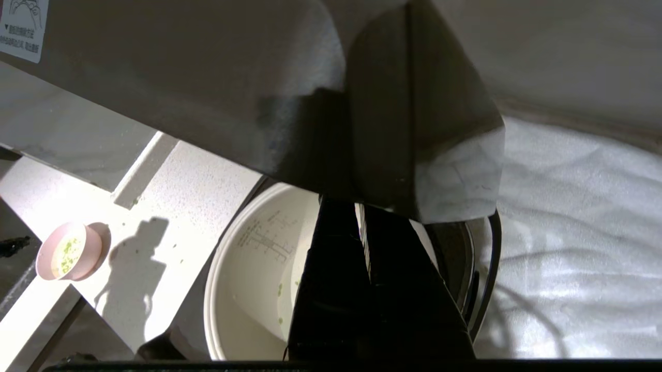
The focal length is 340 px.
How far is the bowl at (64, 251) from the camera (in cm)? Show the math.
Real size: about 12.3 cm
Opposite edges: (39, 251), (101, 251)
Apparent size = 101 - 39 = 62 px
Depth = focal length * real size / apparent size = 340 * 12.3 / 62 = 67.5 cm
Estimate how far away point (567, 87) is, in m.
0.374
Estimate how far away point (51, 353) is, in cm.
69.7
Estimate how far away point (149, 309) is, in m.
0.580
